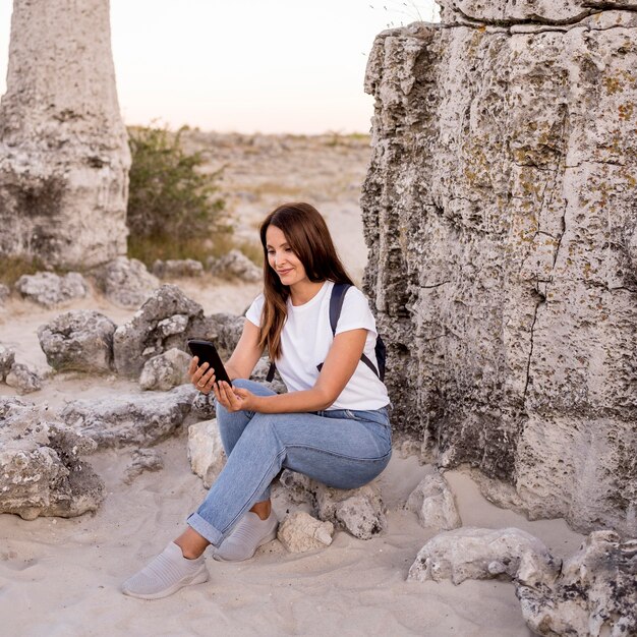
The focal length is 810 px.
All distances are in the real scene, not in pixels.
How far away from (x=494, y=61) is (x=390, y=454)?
170cm

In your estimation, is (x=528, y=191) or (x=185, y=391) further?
(x=185, y=391)

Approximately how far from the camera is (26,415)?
3.87m

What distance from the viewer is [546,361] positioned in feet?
11.0

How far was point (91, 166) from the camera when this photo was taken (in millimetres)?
8531

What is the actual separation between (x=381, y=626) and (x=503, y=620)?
0.43 metres

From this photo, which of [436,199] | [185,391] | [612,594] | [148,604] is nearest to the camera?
[612,594]

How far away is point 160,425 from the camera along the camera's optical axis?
4609 millimetres

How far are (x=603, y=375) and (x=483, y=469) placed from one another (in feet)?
2.38

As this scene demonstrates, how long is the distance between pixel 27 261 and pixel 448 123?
5832 millimetres

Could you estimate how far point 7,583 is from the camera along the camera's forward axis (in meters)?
3.09

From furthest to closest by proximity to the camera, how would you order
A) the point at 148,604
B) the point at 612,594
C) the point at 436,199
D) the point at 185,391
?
the point at 185,391 > the point at 436,199 > the point at 148,604 > the point at 612,594

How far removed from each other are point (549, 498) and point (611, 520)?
261 millimetres

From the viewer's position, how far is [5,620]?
2873 millimetres

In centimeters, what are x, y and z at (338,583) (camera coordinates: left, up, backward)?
(-8, -103, -316)

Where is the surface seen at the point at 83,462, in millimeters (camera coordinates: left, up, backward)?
(1137, -698, -3922)

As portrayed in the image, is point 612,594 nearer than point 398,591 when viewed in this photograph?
Yes

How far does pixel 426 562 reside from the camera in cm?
310

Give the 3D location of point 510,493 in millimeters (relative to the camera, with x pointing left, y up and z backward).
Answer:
(-836, -761, -3527)

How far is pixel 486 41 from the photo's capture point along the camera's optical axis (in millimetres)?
3436

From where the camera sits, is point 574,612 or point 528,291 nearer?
point 574,612

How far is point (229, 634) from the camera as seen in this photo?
9.29 ft

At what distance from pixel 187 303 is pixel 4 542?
255 centimetres
